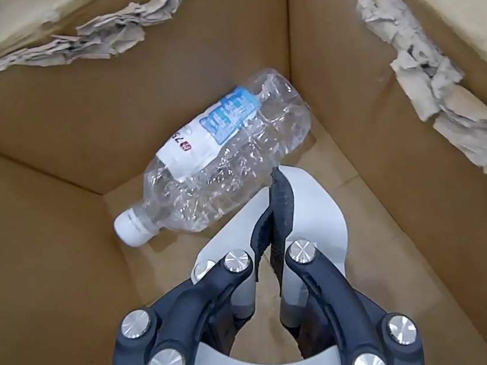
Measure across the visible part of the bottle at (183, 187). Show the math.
Physical size ≈ 18.0 cm
Edges: (119, 236), (301, 99)
Size in pixels = sqrt((301 - 119)^2 + (236 - 99)^2) = 228 px
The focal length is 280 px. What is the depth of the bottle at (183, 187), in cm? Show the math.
Depth = focal length * physical size / size in pixels = 280 * 18.0 / 228 = 22.1 cm
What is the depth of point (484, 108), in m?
0.099
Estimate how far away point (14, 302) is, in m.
0.145
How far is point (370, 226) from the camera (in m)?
0.233
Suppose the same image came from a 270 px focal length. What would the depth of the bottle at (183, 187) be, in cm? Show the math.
Depth = focal length * physical size / size in pixels = 270 * 18.0 / 228 = 21.3 cm
